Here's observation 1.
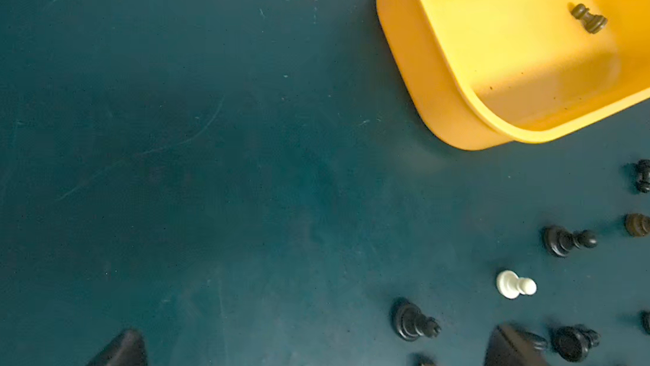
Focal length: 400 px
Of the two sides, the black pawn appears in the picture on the right.
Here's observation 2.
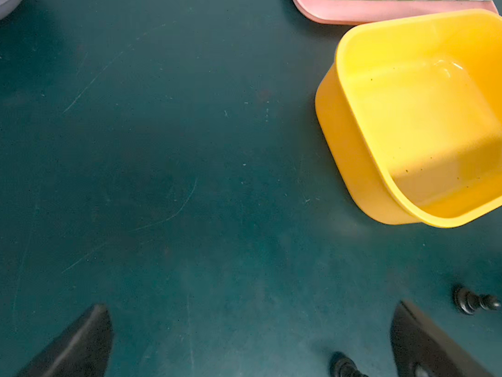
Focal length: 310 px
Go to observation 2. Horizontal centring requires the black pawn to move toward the left.
